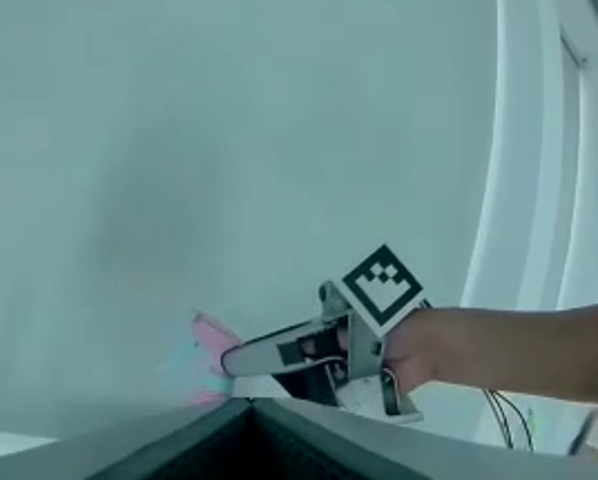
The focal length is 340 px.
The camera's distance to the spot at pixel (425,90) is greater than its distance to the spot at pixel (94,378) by 36.4 centimeters.
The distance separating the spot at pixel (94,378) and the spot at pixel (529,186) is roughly 121.6 centimeters.
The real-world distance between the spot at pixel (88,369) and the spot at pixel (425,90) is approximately 101.1 centimeters.
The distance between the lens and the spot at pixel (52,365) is 45.2 centimeters.
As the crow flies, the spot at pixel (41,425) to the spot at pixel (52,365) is 12.7 centimeters.
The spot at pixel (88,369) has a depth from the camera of 48.7 centimeters.
